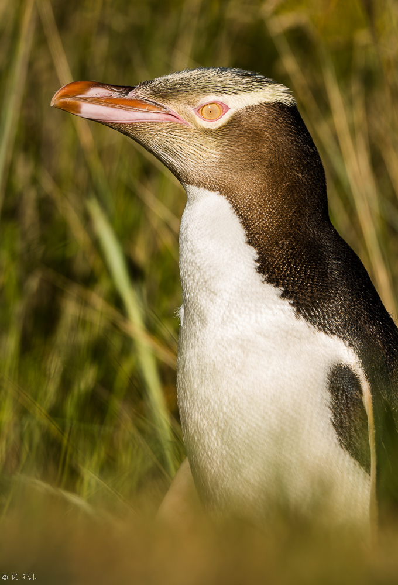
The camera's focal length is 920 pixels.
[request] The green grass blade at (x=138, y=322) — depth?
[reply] 0.552 meters
